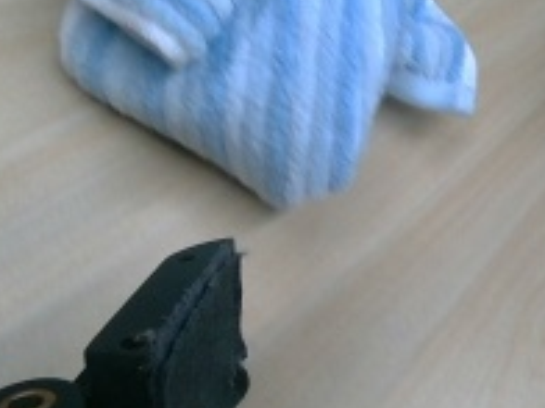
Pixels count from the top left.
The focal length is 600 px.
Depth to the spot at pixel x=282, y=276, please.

0.182 m

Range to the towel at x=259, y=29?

0.173 m

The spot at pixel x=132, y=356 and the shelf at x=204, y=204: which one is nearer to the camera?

Shelf not visible

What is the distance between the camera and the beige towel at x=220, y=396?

Can't see any beige towel

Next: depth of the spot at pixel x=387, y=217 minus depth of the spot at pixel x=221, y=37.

0.032 m

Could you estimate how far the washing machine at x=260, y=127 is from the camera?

Washing machine not visible

